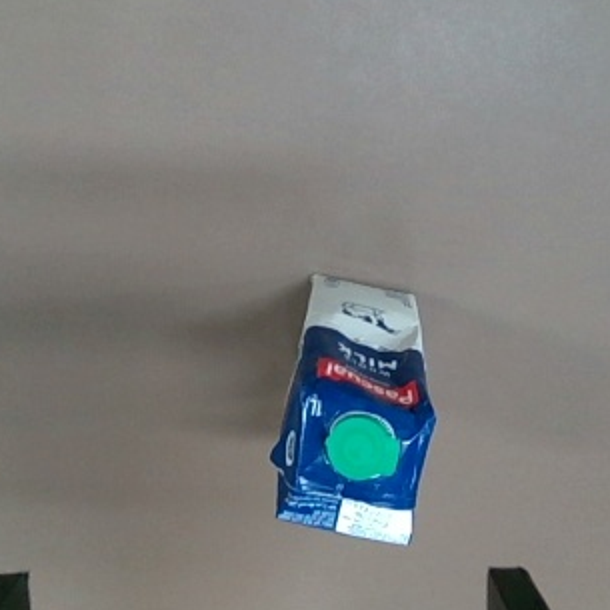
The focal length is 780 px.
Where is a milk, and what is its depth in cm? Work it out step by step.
Location: (357, 411)
Opposite edges: (289, 395), (434, 425)
Apparent span = √((434 - 289)² + (425 - 395)²) = 148 px
True span ≈ 7.4 cm
Depth = focal length · true span / apparent span = 780 · 7.4 / 148 = 39.0 cm
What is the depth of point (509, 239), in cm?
55.3
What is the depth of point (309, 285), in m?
0.565
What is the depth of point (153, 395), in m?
0.589
